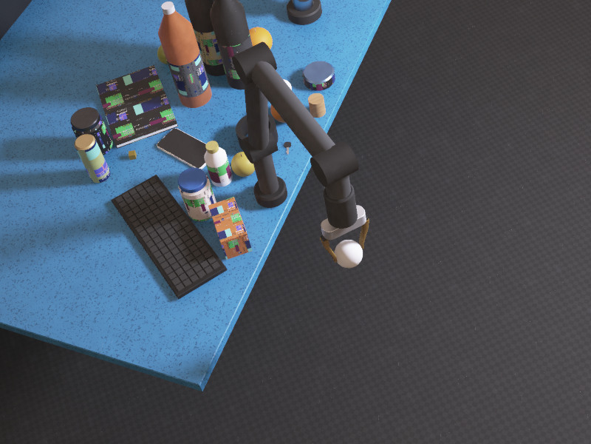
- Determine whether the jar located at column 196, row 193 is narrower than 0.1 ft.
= No
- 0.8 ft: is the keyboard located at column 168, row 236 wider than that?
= No
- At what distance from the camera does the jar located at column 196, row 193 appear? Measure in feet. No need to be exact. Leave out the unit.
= 7
